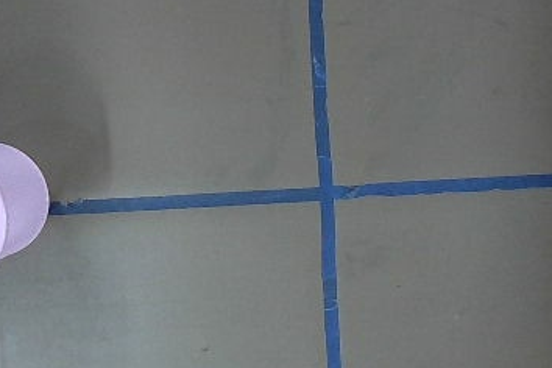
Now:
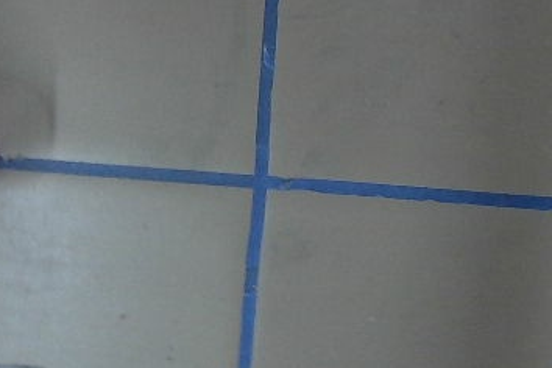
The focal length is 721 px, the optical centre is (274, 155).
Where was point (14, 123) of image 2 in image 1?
[70, 167]
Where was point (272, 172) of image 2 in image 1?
[336, 182]
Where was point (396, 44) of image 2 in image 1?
[445, 38]
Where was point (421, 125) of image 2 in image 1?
[480, 115]
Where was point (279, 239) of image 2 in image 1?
[353, 248]
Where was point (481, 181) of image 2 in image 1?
[545, 163]
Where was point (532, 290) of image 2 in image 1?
out of view
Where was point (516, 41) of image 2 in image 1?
out of view
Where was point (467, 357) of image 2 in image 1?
out of view
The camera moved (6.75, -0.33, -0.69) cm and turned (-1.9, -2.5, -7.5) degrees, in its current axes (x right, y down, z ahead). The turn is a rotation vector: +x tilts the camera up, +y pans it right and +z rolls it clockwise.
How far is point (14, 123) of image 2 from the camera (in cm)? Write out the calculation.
Match in image 1: (70, 167)
Lens distortion: small
Corrected for the turn = (70, 167) rotated by (1.9, 2.5, 7.5) degrees = (105, 119)
Disparity in x = 105 - 14 = 91 px
Pixels from centre = 105 - 274 = -169 px
Depth = (focal length × move right - pixels from centre × move ahead) / disparity = (721 × 6.75 - (-169) × (-0.69)) / 91 = (4866.75 - 116.61) / 91 = 4750.14 / 91 = 52.2 cm
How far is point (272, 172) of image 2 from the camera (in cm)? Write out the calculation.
Match in image 1: (336, 182)
Lens distortion: small
Corrected for the turn = (336, 182) rotated by (1.9, 2.5, 7.5) degrees = (365, 168)
Disparity in x = 365 - 272 = 93 px
Pixels from centre = 365 - 274 = 91 px
Depth = (focal length × move right - pixels from centre × move ahead) / disparity = (721 × 6.75 - 91 × (-0.69)) / 93 = (4866.75 - (-62.79)) / 93 = 4929.54 / 93 = 53.0 cm
